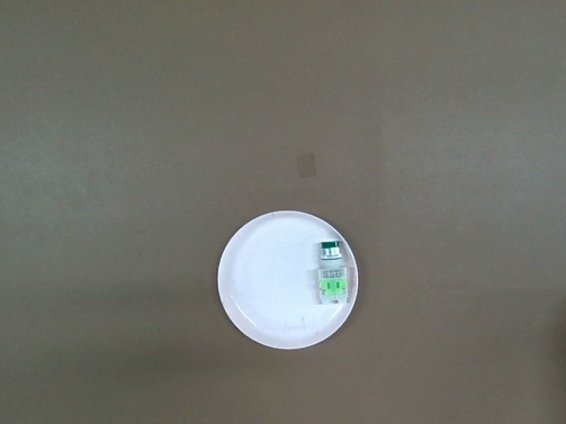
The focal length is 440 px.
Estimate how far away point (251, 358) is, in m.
0.605
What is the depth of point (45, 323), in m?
0.589
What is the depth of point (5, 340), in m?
0.590
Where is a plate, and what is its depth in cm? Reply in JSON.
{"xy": [269, 258], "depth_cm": 58.5}
